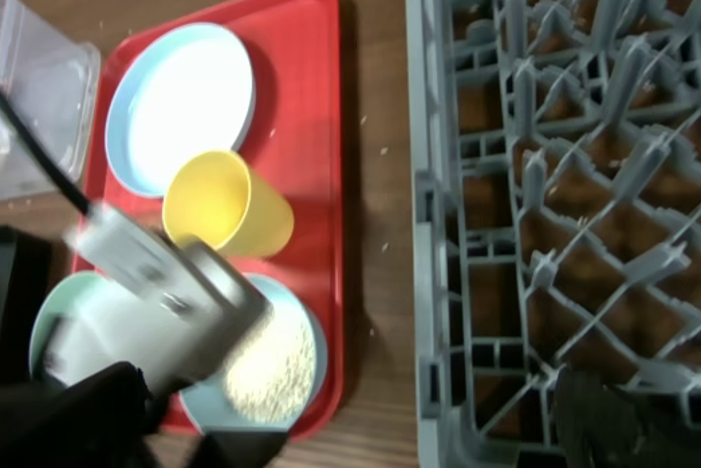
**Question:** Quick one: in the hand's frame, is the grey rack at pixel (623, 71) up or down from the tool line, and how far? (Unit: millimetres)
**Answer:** up: 51

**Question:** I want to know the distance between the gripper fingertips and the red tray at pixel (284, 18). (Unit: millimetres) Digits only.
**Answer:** 413

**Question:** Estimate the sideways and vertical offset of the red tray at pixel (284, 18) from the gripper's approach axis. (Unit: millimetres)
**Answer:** left: 64, up: 80

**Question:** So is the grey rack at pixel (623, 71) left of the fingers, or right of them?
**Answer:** right

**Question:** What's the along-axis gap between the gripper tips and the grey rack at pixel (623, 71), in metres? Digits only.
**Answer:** 0.169

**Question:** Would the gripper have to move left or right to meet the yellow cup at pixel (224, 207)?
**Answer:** left

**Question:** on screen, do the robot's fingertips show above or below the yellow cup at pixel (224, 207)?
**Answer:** below

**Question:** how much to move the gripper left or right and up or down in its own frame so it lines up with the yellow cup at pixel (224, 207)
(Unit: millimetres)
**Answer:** left: 99, down: 60

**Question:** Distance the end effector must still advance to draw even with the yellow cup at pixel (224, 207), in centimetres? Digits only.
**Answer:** 25.0

